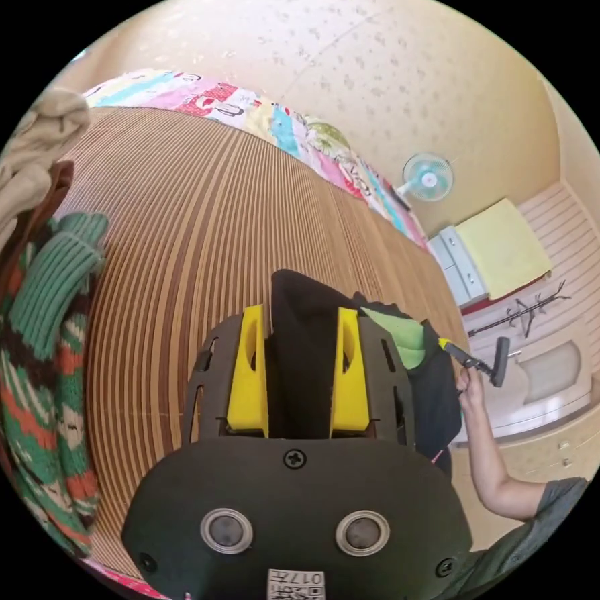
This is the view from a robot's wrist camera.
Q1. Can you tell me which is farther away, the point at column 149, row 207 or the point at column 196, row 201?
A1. the point at column 196, row 201

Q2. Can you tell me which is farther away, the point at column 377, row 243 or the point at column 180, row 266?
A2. the point at column 377, row 243

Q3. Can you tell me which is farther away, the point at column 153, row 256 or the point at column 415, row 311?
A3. the point at column 415, row 311

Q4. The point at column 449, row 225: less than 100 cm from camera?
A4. no

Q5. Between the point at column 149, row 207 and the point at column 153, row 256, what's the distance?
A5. 7.9 cm

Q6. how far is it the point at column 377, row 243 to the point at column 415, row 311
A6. 23.1 cm

